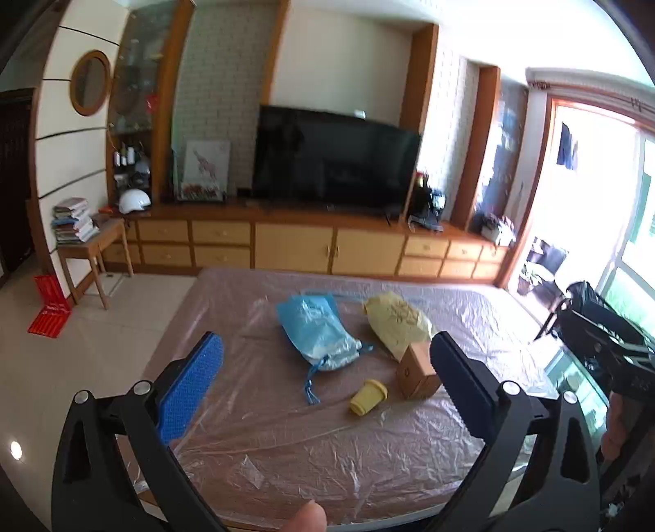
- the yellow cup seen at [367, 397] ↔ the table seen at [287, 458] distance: 0.119 metres.
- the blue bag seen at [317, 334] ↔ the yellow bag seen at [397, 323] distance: 0.129 metres.
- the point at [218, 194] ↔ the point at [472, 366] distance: 1.984 metres.
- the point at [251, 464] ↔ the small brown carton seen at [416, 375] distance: 0.220 metres.
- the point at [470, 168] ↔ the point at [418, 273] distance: 1.269 metres.
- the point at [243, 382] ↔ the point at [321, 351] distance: 0.108 metres.
